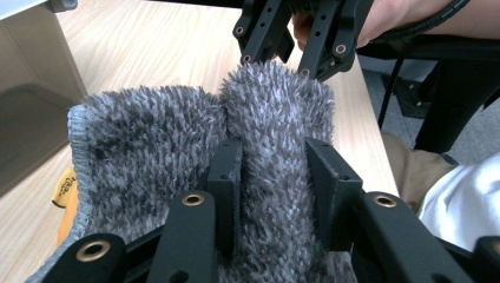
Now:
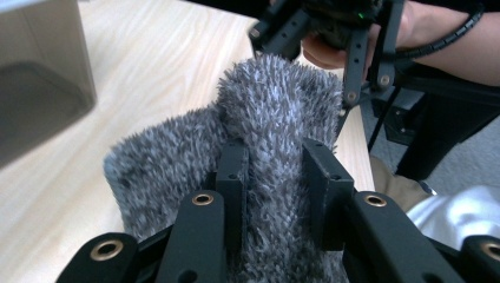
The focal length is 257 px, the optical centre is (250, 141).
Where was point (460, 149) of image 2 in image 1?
[484, 115]
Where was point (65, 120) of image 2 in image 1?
[65, 137]
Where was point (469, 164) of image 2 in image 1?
[497, 130]
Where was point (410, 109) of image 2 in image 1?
[424, 80]
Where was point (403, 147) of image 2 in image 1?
[421, 121]
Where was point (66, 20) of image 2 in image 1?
[47, 34]
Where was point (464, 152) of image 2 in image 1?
[488, 118]
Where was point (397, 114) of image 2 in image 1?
[411, 88]
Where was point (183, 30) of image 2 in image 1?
[174, 31]
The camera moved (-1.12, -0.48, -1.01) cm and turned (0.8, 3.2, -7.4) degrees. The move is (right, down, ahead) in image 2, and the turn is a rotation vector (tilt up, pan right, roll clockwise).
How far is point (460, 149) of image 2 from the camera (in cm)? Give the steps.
Same point in image 1: (484, 115)
Lens distortion: small
With the camera's turn undone = (484, 115) rotated by (-0.8, -3.2, 7.4) degrees = (460, 148)
Parallax in y = 148 − 149 = -1 px, too small to triangulate
Depth ≈ 134.8 cm
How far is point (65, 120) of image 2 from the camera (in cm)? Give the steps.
Same point in image 1: (65, 137)
Lens distortion: small
With the camera's turn undone = (65, 137) rotated by (-0.8, -3.2, 7.4) degrees = (44, 115)
Parallax in x = 44 − 65 = -21 px
Pixels from centre = 44 − 250 = -206 px
Depth = (focal length × move right − pixels from centre × move ahead) / parallax = (257 × (-1.12) − (-206) × (-1.01)) / (-21) = (-287.84 − 208.06) / (-21) = -495.9 / (-21) = 23.6 cm
